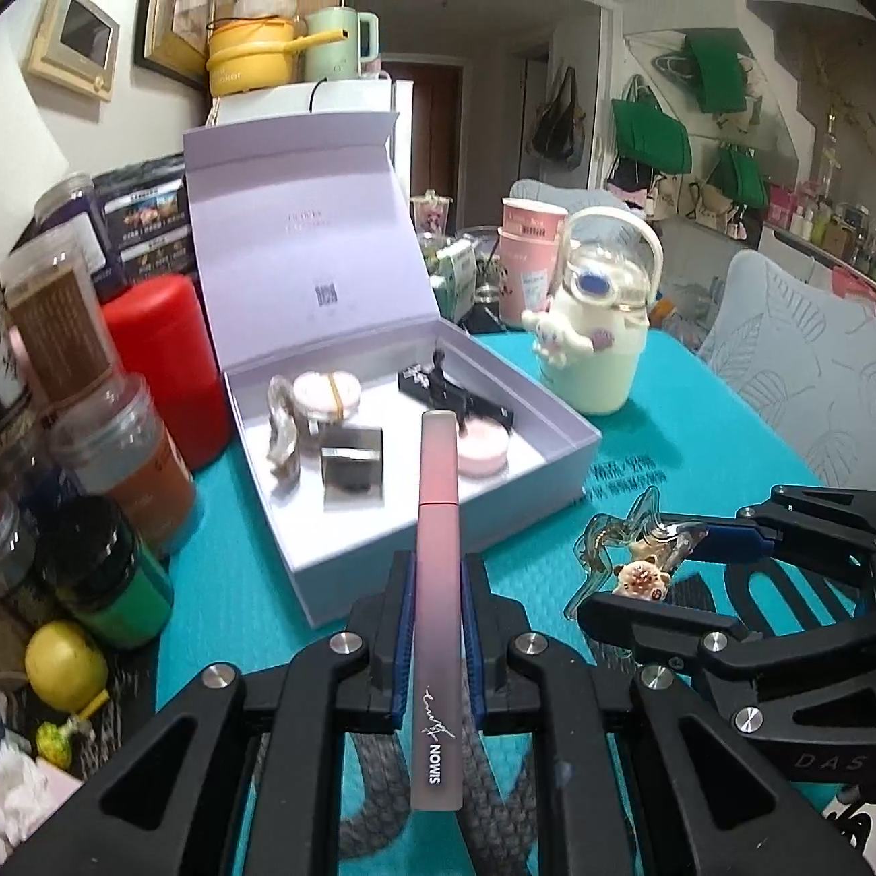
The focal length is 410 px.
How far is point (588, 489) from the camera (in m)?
0.310
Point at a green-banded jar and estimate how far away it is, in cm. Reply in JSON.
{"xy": [112, 580], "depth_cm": 16.6}
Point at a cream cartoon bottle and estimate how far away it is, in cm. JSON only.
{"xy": [598, 337], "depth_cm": 31.7}
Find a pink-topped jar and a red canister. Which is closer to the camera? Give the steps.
Pink-topped jar: pixel (328, 395), depth ≈ 30.9 cm
Red canister: pixel (166, 364), depth ≈ 24.9 cm
Compare the depths: 24.9 < 30.9
Answer: red canister
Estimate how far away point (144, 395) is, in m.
0.212
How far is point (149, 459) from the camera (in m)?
0.215
